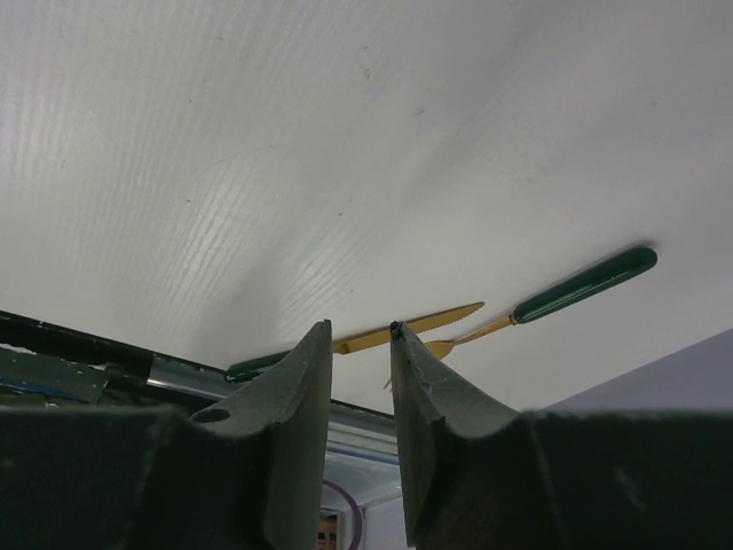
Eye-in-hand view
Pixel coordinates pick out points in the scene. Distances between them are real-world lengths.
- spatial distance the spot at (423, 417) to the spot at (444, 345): 0.242m.
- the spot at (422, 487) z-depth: 0.065m.
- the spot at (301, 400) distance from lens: 0.083m.
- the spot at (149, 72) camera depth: 0.161m.
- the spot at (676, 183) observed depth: 0.201m.
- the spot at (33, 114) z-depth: 0.173m.
